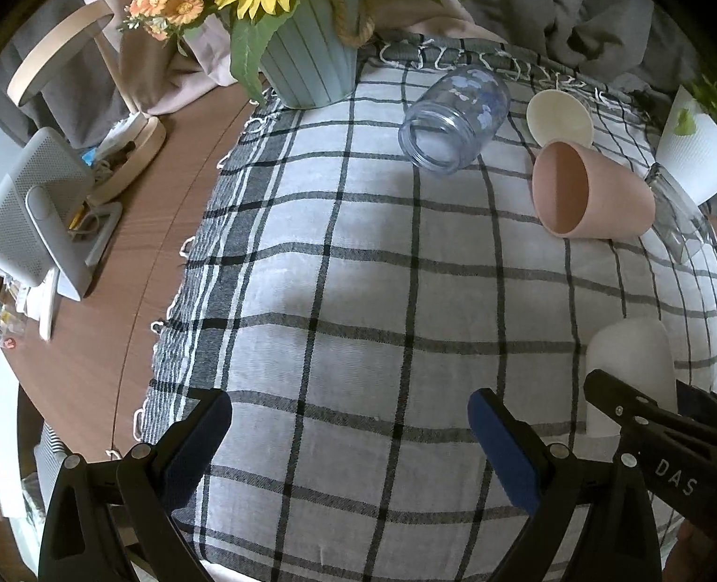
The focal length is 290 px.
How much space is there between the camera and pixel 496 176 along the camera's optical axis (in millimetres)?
218

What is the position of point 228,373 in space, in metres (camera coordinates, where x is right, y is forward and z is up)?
(-0.088, 0.176, -0.055)

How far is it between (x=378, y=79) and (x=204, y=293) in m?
0.332

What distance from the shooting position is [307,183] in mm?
234

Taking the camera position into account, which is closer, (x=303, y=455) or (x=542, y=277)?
(x=303, y=455)

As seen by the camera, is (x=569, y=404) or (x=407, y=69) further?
(x=407, y=69)

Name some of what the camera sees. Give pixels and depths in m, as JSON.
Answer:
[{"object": "cloth", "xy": [353, 272], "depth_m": 0.194}]

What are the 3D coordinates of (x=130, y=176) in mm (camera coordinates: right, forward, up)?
(-321, 293, 172)

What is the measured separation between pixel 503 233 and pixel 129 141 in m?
0.491

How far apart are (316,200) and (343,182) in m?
0.028

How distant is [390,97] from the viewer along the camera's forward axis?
28.3cm

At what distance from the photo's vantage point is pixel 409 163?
0.231 m

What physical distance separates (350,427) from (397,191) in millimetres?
175

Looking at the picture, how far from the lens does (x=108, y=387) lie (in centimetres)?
18.6

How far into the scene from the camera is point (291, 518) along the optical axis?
133 mm

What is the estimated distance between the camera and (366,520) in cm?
13.0

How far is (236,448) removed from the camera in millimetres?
154

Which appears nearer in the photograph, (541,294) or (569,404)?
(569,404)
